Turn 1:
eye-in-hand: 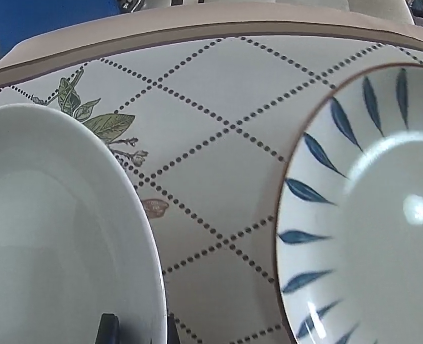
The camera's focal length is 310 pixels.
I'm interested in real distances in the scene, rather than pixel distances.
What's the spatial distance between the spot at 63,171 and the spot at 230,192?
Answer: 3.7 inches
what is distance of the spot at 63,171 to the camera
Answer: 4.9 inches
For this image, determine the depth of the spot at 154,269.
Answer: 3.4 inches
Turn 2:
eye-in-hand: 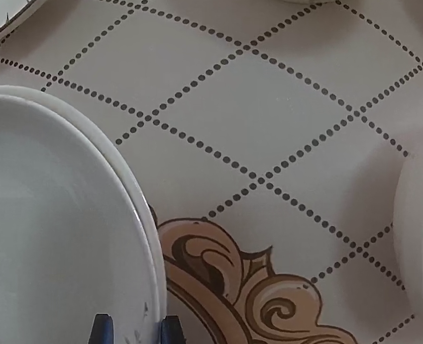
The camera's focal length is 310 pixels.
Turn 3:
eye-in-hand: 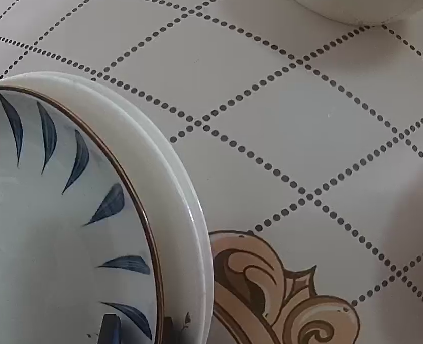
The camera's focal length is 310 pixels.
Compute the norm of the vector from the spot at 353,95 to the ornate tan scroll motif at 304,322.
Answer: 4.5 inches
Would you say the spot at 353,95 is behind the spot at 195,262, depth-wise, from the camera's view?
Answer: yes
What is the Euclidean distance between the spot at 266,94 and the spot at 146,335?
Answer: 4.8 inches
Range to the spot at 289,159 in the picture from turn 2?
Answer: 5.8 inches
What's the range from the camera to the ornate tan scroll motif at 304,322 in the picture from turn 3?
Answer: 5.3 inches
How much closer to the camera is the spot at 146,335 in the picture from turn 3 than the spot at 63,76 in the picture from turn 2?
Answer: 2.0 inches
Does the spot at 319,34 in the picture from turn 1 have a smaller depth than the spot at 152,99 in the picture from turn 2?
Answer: no
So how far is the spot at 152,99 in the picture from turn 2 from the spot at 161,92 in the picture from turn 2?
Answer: 0.2 inches
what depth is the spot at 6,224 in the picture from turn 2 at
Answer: 5.3 inches
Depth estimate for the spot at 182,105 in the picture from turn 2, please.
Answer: 6.0 inches
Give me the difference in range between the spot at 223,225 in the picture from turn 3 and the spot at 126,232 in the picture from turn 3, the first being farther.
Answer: 1.1 inches
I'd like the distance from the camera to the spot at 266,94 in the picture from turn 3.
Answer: 5.9 inches
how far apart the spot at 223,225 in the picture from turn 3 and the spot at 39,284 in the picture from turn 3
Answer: 3.8 inches
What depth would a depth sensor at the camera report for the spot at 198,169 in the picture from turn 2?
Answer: 6.0 inches
